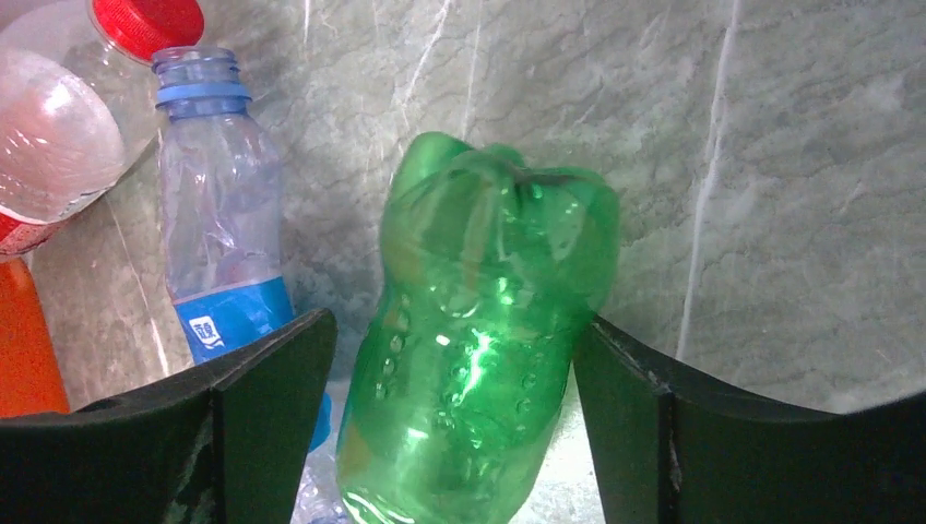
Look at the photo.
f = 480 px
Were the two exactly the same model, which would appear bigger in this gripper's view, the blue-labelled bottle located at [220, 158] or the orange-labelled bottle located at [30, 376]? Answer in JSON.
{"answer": "the blue-labelled bottle"}
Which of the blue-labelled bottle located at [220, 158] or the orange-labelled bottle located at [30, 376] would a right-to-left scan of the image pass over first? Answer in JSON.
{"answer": "the blue-labelled bottle"}
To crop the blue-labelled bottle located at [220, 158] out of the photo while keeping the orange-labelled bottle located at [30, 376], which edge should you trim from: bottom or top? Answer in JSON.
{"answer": "top"}
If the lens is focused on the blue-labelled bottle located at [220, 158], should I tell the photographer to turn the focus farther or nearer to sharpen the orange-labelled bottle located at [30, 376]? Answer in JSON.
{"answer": "farther"}
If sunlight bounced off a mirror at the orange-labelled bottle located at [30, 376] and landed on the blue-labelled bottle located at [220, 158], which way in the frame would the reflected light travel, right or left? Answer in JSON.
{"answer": "right"}
